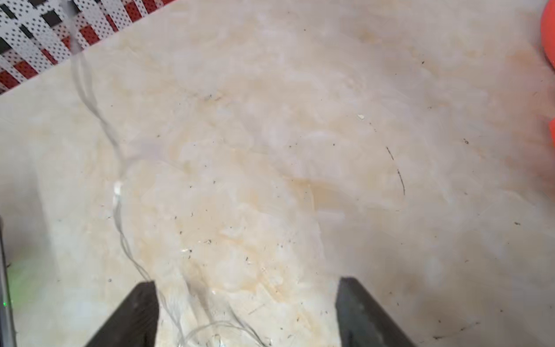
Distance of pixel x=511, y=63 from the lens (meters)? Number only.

0.351

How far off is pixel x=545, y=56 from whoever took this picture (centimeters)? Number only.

35.2

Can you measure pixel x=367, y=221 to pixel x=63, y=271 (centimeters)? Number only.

29.3

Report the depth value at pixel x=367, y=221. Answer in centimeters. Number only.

29.0

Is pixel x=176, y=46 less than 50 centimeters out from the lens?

yep

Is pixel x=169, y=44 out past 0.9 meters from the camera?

nope

